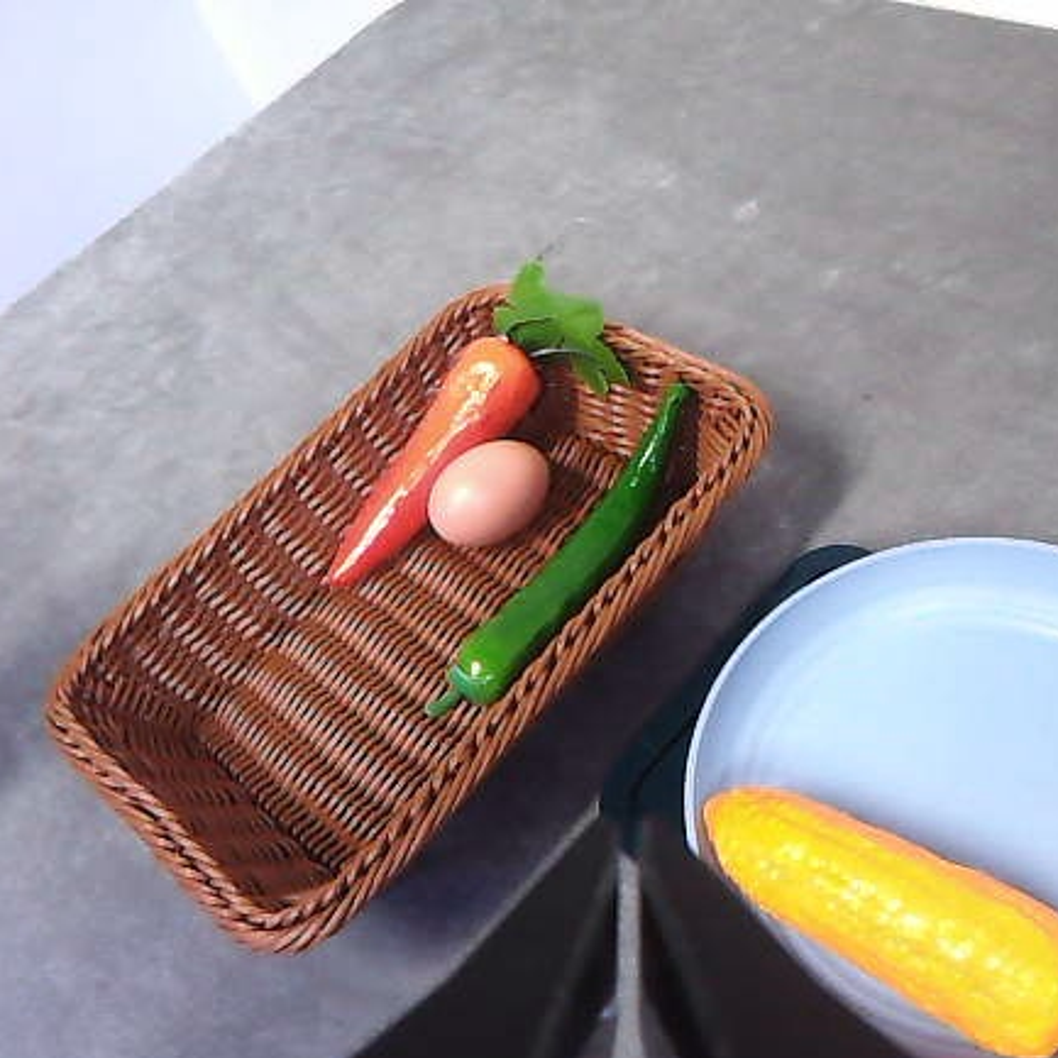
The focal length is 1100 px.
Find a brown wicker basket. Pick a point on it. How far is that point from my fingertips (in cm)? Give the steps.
Where the fingertips would meet: pixel (631, 847), depth ≈ 12.3 cm
Brown wicker basket: pixel (191, 709), depth ≈ 50.3 cm
Ahead = object depth - fingertip depth = 50.3 - 12.3 = 38.0 cm
Right of the fingertips ≈ -19.7 cm
Down from the fingertips ≈ 2.8 cm
Total distance = √(ahead² + right² + down²) = √(38.0² + (-19.7)² + 2.8²) = 42.9 cm
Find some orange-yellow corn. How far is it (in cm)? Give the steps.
Location: (902, 922)
Opposite edges: (867, 973), (935, 856)
Apparent size = √((935 - 867)² + (973 - 856)²) = 135 px
Actual size ≈ 4.3 cm
Distance = focal length × actual size / apparent size = 1100 × 4.3 / 135 = 35.0 cm
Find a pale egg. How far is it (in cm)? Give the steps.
Location: (489, 492)
Opposite edges: (431, 494), (548, 494)
Apparent size = 548 - 431 = 117 px
Actual size ≈ 5.3 cm
Distance = focal length × actual size / apparent size = 1100 × 5.3 / 117 = 49.8 cm
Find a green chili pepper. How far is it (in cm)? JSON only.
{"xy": [568, 560], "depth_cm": 46.5}
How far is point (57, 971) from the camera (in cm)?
46.2
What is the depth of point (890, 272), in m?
0.568
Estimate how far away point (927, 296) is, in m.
0.552
